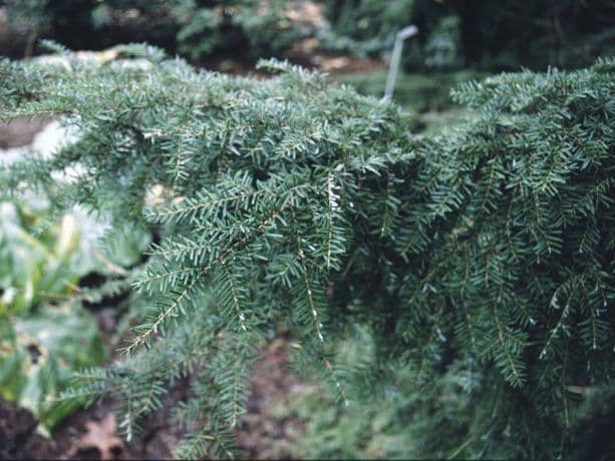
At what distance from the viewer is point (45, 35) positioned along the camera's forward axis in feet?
14.2

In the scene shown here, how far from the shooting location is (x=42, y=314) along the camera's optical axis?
6.95ft

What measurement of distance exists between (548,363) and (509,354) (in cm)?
13

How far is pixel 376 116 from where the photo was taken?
3.56 ft

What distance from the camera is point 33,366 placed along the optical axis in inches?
79.3

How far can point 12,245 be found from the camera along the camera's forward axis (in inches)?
86.2

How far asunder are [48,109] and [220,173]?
1.07ft

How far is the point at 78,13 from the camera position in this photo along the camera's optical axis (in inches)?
164

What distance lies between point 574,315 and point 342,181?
57 cm

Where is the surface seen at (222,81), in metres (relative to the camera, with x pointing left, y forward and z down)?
(0.19, 1.15, -0.33)

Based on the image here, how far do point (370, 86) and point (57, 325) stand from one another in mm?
2384

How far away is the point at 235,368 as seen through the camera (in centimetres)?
111

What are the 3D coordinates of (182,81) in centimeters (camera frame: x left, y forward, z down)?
(27, 111, -32)

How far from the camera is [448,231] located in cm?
111

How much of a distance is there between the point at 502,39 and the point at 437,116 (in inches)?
33.8

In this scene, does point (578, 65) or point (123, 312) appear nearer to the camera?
point (578, 65)

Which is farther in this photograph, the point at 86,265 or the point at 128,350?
the point at 86,265

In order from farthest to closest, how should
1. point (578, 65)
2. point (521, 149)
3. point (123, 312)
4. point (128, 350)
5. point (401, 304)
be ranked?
1. point (123, 312)
2. point (578, 65)
3. point (401, 304)
4. point (521, 149)
5. point (128, 350)

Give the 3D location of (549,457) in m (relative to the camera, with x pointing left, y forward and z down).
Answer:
(-0.59, 1.28, 0.55)

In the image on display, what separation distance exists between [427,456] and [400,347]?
1.92 ft

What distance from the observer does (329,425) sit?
2.10 metres

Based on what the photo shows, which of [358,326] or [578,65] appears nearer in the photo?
[358,326]

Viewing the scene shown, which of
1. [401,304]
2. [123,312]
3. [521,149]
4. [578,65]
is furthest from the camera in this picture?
[123,312]
